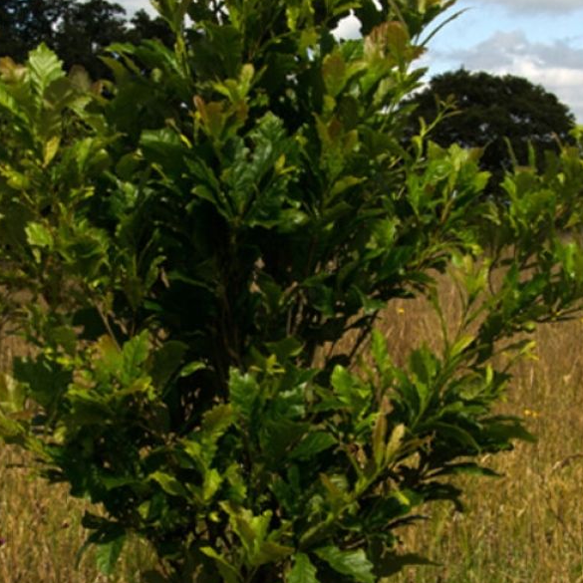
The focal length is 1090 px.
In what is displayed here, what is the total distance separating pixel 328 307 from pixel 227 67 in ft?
1.70

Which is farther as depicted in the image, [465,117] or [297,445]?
[465,117]

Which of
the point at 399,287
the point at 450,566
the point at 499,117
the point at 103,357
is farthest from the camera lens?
the point at 499,117

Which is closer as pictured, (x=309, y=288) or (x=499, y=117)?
(x=309, y=288)

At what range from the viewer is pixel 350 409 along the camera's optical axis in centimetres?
210

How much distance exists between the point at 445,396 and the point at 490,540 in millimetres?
1857

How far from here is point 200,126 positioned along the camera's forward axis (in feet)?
6.86

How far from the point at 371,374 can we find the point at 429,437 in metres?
0.17

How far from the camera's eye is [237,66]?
2.17 m

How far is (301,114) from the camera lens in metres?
2.32

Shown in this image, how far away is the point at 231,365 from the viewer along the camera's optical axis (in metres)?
2.34

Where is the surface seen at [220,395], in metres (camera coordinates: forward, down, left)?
(2.38, 0.23, 0.15)

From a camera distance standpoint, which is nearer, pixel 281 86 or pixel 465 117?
pixel 281 86

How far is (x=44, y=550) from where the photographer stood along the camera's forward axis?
3.59 meters

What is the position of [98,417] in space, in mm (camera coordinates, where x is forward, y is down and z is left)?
(2021, 232, 357)

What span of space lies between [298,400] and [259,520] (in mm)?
232

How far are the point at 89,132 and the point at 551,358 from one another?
13.2ft

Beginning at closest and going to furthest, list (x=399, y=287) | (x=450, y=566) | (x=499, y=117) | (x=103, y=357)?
1. (x=103, y=357)
2. (x=399, y=287)
3. (x=450, y=566)
4. (x=499, y=117)

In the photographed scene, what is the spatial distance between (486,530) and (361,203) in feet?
7.13

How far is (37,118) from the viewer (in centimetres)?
211

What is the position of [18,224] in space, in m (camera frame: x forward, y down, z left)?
(2.11, -0.13, 0.53)

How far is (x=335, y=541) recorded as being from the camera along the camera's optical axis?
7.39 feet

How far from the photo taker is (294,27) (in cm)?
223
